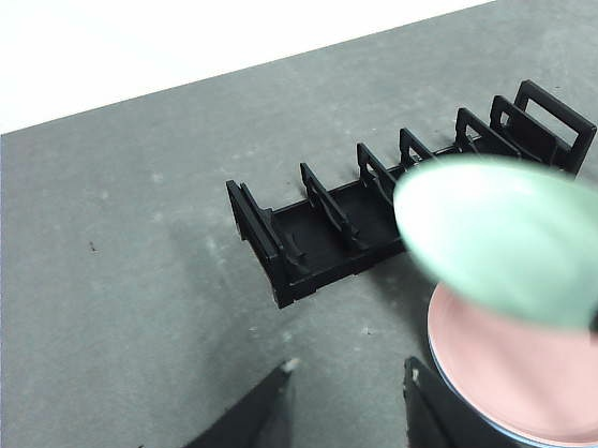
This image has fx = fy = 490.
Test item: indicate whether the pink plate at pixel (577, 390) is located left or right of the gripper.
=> Right.
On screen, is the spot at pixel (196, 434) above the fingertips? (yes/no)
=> No.
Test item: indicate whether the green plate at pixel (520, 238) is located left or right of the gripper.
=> Right.
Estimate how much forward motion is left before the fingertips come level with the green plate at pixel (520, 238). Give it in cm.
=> 24.3 centimeters.
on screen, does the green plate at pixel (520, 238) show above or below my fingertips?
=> Above.
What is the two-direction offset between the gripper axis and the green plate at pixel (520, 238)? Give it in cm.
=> Right 12.6 centimeters and down 4.3 centimeters.
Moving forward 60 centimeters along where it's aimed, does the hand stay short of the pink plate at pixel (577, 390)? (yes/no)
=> No.
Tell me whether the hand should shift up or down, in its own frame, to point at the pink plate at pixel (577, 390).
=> Down.
